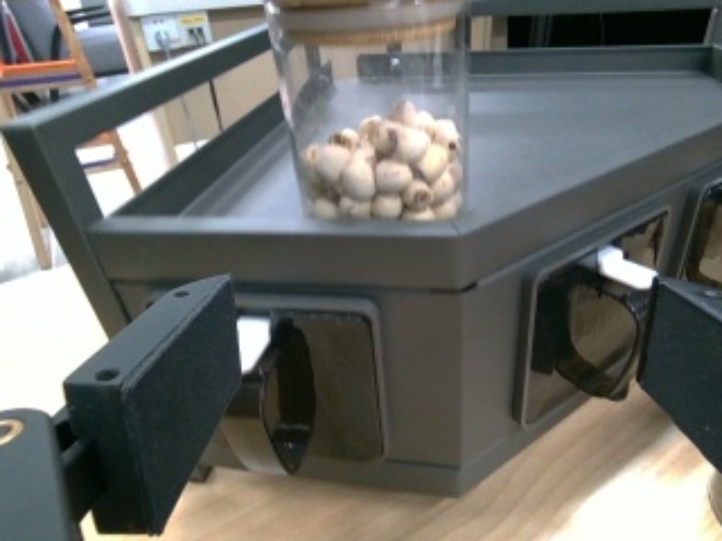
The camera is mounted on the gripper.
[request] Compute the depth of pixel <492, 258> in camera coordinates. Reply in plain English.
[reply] From where the picture was taken, pixel <492, 258> is about 14.4 centimetres away.
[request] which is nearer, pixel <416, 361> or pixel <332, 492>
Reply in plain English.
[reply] Of pixel <416, 361> and pixel <332, 492>, the lower depth value goes to pixel <416, 361>.
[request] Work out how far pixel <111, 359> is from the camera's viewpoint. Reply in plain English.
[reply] The distance between the lens and pixel <111, 359> is 7.1 centimetres.
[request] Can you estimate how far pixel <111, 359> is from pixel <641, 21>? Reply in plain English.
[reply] distance from pixel <641, 21> to pixel <111, 359> is roughly 141.9 centimetres
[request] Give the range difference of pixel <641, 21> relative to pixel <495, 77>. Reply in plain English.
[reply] The depth gap between pixel <495, 77> and the farther pixel <641, 21> is 76.2 centimetres.
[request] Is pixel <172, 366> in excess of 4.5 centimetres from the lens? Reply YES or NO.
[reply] YES
